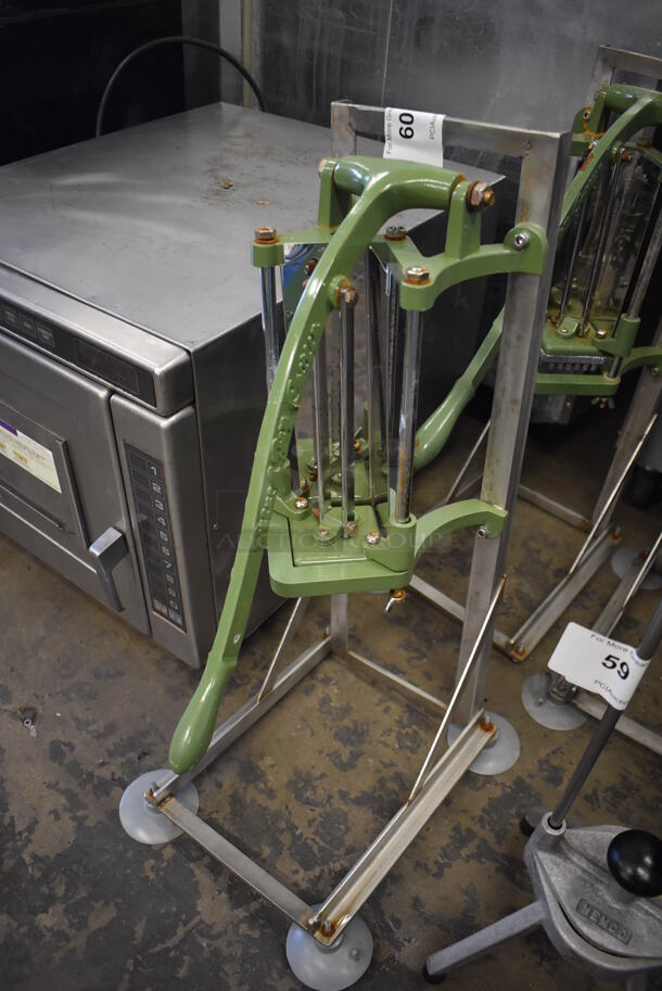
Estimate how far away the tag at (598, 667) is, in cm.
53.0
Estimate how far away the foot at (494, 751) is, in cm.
90.4
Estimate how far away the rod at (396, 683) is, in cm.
94.4
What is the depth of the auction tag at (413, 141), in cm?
61.8
